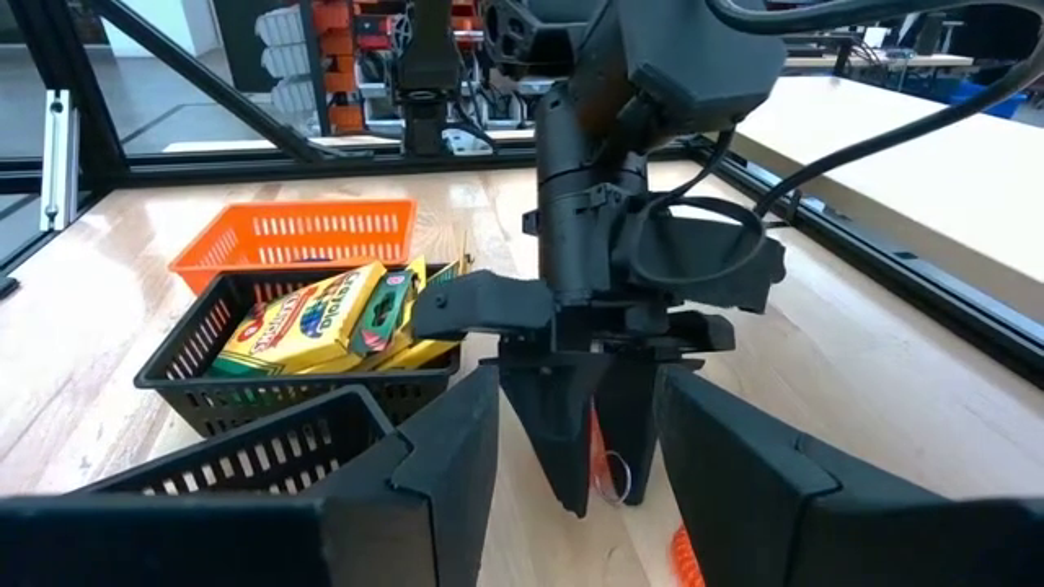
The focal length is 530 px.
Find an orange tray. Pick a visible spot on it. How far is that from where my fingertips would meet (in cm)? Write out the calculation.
Where the fingertips would meet: pixel (576, 386), depth ≈ 10.9 cm
Orange tray: pixel (335, 233), depth ≈ 44.3 cm
Forward = object depth - fingertip depth = 44.3 - 10.9 = 33.4 cm
Right of the fingertips ≈ -17.0 cm
Down from the fingertips ≈ -7.1 cm
Total distance = √(forward² + right² + down²) = √(33.4² + (-17.0)² + (-7.1)²) = 38.1 cm
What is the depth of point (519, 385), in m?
0.232
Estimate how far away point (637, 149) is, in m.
0.212
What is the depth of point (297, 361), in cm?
27.1
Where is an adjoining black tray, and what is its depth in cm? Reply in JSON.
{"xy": [219, 401], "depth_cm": 26.1}
